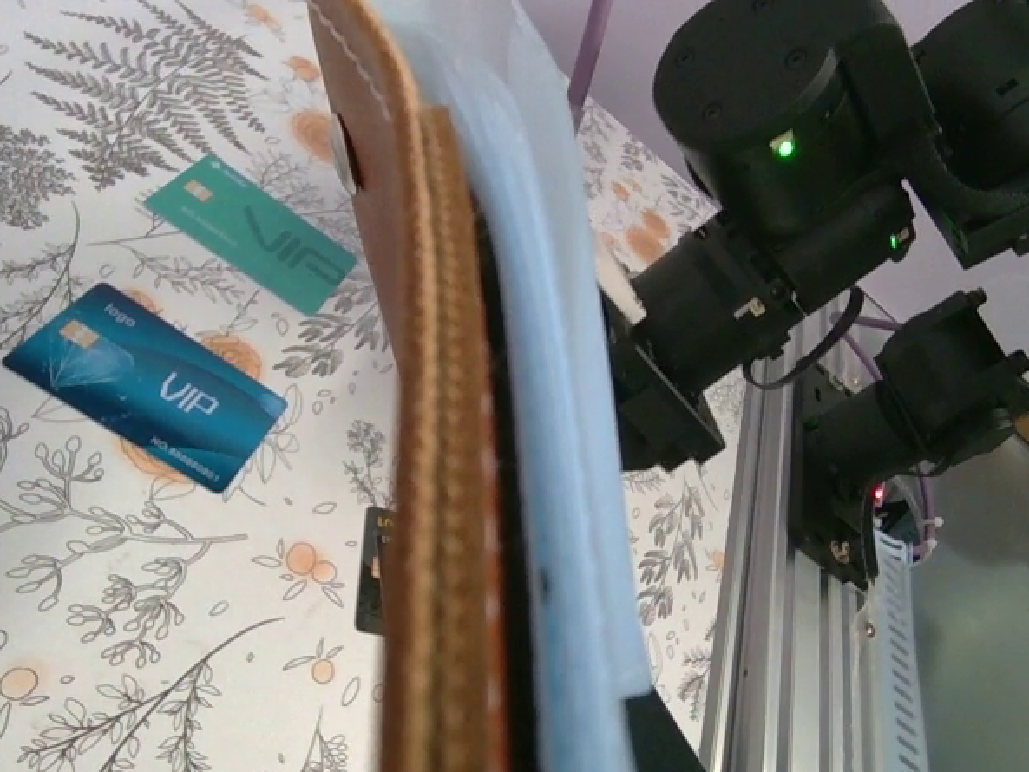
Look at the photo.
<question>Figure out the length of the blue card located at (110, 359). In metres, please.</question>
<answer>I'd say 0.085 meters.</answer>
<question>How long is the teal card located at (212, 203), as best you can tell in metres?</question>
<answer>Probably 0.085 meters.</answer>
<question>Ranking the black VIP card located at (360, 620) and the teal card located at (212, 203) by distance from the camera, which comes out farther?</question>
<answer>The teal card is the more distant one.</answer>
